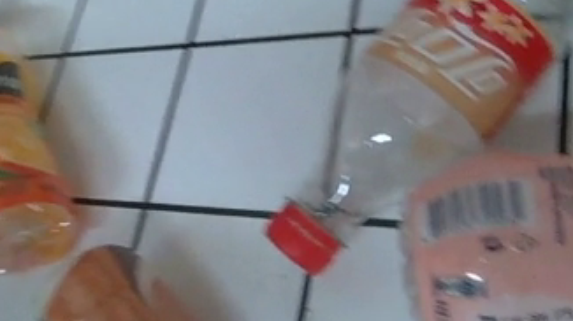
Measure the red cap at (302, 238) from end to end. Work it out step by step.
Real size ≈ 2.8 cm
Edges: (277, 216), (329, 263)
Size in pixels = sqrt((329 - 277)^2 + (263 - 216)^2) = 70 px
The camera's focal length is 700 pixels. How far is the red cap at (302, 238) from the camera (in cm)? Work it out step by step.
Depth = focal length * real size / size in pixels = 700 * 2.8 / 70 = 28.0 cm
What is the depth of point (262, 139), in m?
0.355
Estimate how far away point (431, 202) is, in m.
0.231
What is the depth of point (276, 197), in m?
0.336
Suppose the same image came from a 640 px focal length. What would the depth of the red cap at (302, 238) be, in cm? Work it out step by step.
Depth = focal length * real size / size in pixels = 640 * 2.8 / 70 = 25.6 cm
